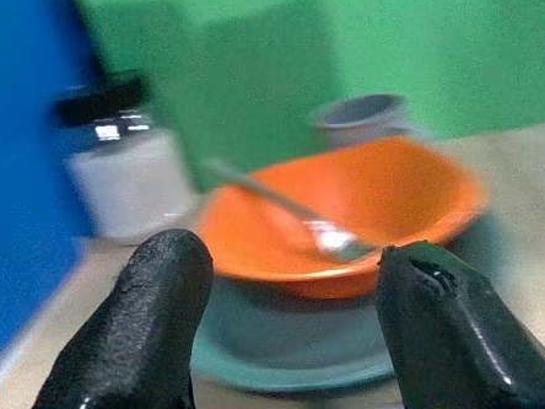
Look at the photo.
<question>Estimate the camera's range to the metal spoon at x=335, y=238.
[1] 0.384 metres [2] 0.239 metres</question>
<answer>1</answer>
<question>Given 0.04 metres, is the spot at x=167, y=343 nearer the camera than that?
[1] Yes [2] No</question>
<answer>2</answer>
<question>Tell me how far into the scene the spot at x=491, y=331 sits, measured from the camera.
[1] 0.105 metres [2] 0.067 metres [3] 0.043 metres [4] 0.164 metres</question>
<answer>2</answer>
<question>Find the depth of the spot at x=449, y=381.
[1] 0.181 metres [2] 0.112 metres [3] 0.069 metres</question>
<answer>3</answer>
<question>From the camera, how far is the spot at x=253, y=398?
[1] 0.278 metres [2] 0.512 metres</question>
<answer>1</answer>
